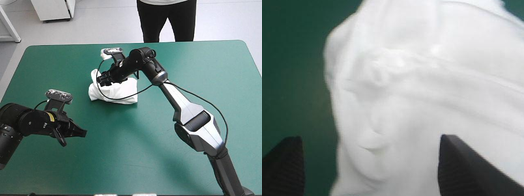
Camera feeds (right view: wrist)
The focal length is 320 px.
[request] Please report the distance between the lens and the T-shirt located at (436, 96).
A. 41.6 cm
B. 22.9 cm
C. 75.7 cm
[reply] B
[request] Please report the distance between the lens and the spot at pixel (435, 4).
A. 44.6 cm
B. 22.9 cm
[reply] B
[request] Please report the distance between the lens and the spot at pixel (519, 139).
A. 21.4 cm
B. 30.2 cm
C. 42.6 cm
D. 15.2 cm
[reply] A
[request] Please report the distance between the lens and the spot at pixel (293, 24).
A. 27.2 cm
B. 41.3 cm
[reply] A
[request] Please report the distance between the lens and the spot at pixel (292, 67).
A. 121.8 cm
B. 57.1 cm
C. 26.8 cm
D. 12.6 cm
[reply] C
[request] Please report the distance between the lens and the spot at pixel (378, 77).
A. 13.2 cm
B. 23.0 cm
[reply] B
